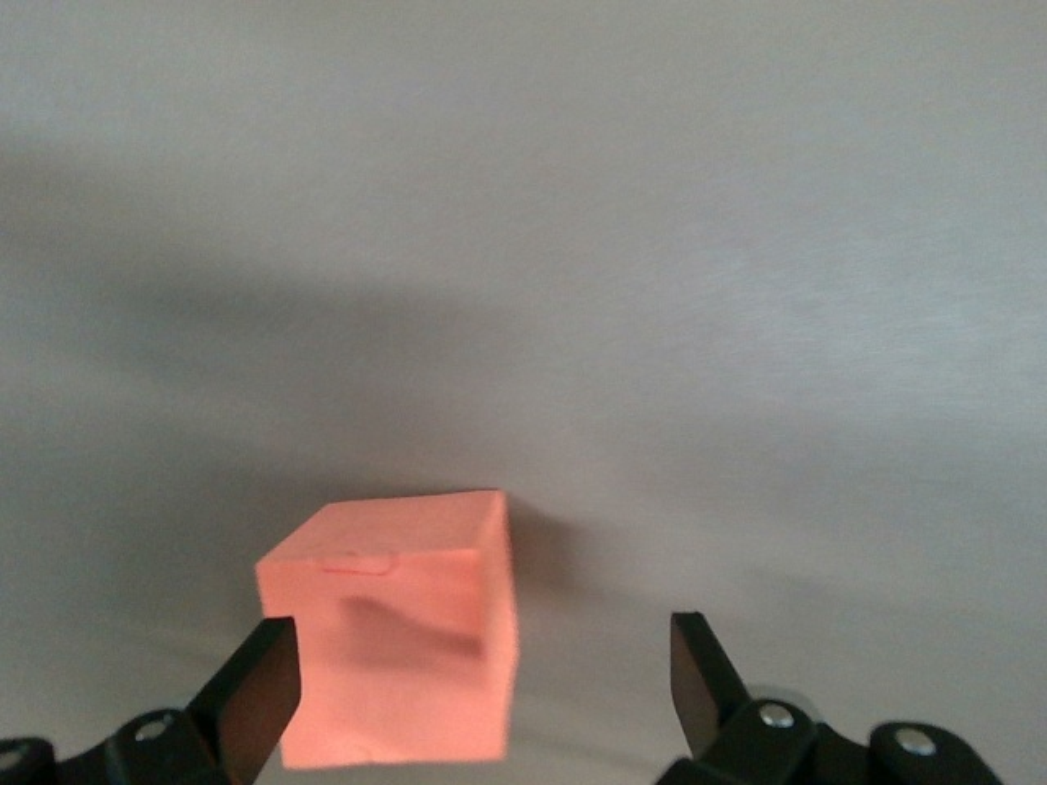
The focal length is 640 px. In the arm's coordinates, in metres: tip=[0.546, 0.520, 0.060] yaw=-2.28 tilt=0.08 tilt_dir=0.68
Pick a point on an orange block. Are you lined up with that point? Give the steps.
Orange block: pixel (393, 630)
Where the gripper would land: (485, 625)
Gap right in the image: about -0.023 m
Gap up in the image: about 0.001 m
Image right, in the arm's axes = (cos(yaw), sin(yaw)) = (cos(-2.28), sin(-2.28)) = (-0.651, -0.759)
Image up, in the arm's axes = (-sin(yaw), cos(yaw)) = (0.759, -0.651)
Move = gap right * image right + gap up * image up = -0.023 * (-0.651, -0.759) + 0.001 * (0.759, -0.651) = (0.016, 0.017) m
Target = tip + move = (0.546, 0.520) + (0.016, 0.017) = (0.562, 0.537) m
Distance to move = sqrt(0.016^2 + 0.017^2) = 0.023 m
Lined up (within 0.02 m)? 0.023 >= 0.02, so no
